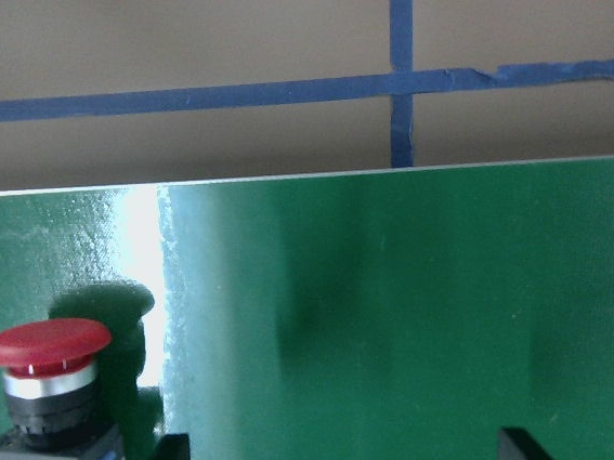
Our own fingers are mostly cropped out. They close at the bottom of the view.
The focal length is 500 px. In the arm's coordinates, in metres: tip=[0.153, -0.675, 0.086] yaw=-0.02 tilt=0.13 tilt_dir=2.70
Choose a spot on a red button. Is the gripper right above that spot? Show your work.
Red button: at (54, 346)
Spot straight below the gripper: (342, 420)
Offset right in the image ≈ -0.094 m
Offset up in the image ≈ 0.030 m
Image right, in the arm's axes = (cos(yaw), sin(yaw)) = (cos(-0.02), sin(-0.02)) = (1.000, -0.020)
Image up, in the arm's axes = (-sin(yaw), cos(yaw)) = (0.020, 1.000)
Move = offset right × image right + offset up × image up = -0.094 × (1.000, -0.020) + 0.030 × (0.020, 1.000) = (-0.093, 0.032) m
Target = tip + move = (0.153, -0.675) + (-0.093, 0.032) = (0.060, -0.643) m
Length of the move = √((-0.093)² + 0.032²) = 0.098 m
Lined up (within 0.02 m)? 0.098 ≥ 0.02, so no
